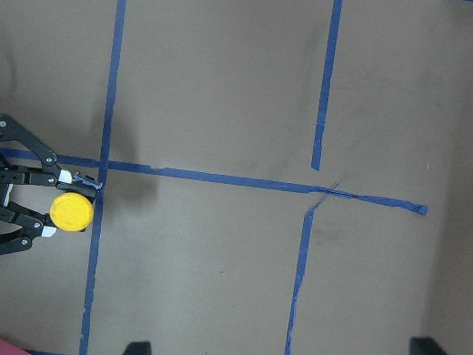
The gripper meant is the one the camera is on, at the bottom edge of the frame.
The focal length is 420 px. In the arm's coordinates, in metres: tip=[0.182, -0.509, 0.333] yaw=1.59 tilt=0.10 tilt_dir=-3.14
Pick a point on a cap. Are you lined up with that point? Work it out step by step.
Cap: at (71, 212)
Where the gripper would land: (259, 245)
Offset right in the picture ≈ -0.172 m
Offset up in the picture ≈ 0.047 m
Picture right, in the arm's axes = (cos(yaw), sin(yaw)) = (cos(1.59), sin(1.59)) = (-0.019, 1.000)
Picture up, in the arm's axes = (-sin(yaw), cos(yaw)) = (-1.000, -0.019)
Move = offset right · picture right + offset up · picture up = -0.172 · (-0.019, 1.000) + 0.047 · (-1.000, -0.019) = (-0.044, -0.173) m
New position = tip + move = (0.182, -0.509) + (-0.044, -0.173) = (0.138, -0.682) m
Length of the move = √((-0.044)² + (-0.173)²) = 0.179 m
Lined up (within 0.02 m)? 0.179 ≥ 0.02, so no
